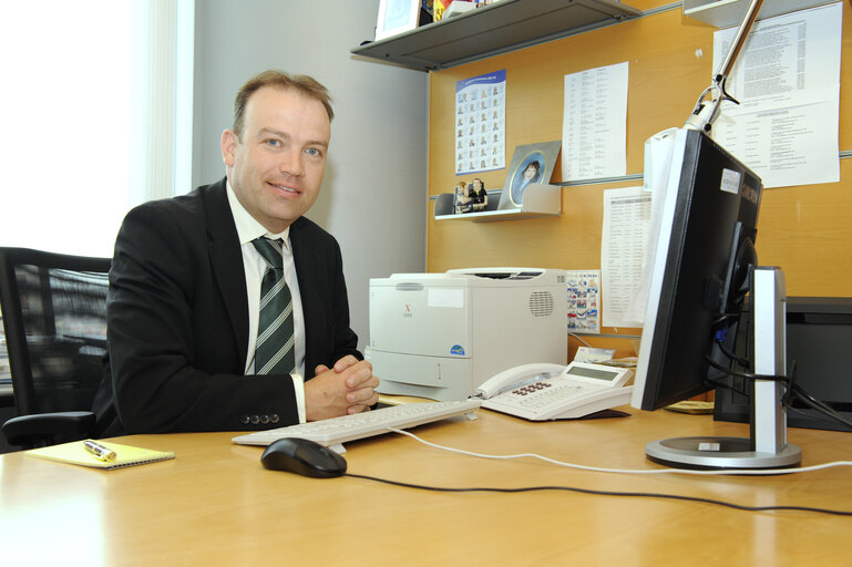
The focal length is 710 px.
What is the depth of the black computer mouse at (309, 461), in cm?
97.8
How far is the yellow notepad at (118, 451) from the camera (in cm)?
106.1
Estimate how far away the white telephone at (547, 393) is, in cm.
154.3
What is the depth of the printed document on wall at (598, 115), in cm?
219.8
